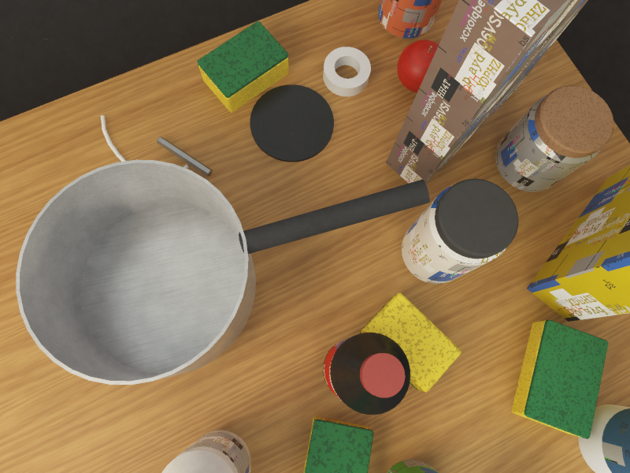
Can you tell me whether the sponge at 415,340 or point 192,13 is closer to the camera? -> The sponge at 415,340
closer one? point 389,139 / point 53,344 -> Point 53,344
Where along the depth axis is the jar at 554,138, counting from the camera, in centimeters? Roughly is fine. -> 46 cm
How far is point 87,292 from where the picture was taken, in centimeters? Roughly is fine. -> 51 cm
